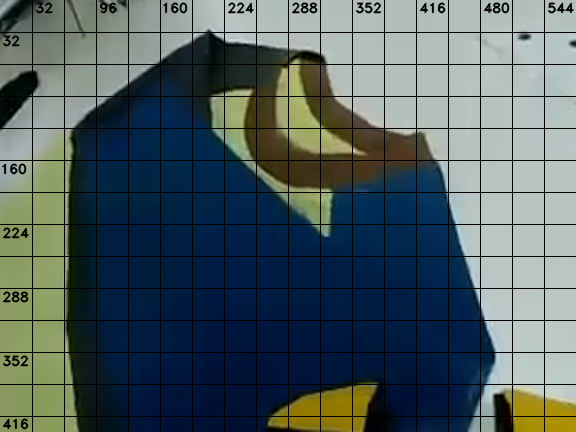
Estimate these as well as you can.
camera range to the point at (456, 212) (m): 0.18
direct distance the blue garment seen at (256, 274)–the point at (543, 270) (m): 0.12
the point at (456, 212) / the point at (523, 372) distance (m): 0.08
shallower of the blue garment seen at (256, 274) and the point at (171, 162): blue garment seen at (256, 274)
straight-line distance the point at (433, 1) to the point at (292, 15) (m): 0.12
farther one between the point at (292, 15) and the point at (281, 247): point at (292, 15)
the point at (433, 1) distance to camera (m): 0.29
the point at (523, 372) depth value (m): 0.13
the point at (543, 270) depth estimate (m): 0.15
